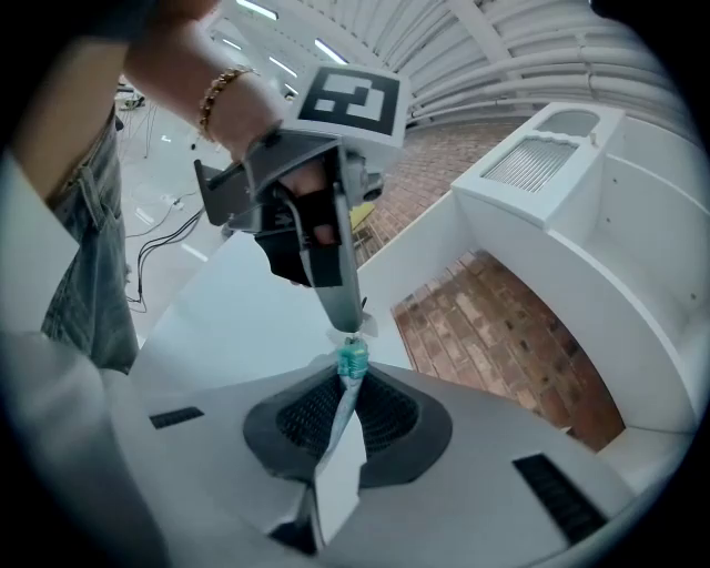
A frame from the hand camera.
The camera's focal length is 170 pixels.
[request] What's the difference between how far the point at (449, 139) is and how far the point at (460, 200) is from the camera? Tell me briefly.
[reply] Approximately 0.79 m.
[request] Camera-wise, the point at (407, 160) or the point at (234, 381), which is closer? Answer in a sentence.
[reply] The closer one is the point at (234, 381).
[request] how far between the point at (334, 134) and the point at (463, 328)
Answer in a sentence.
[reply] That's roughly 0.61 m.
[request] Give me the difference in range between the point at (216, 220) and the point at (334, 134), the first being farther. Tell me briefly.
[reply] About 0.03 m.
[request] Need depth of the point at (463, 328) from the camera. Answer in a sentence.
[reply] The camera is 0.49 m from the point at (463, 328).
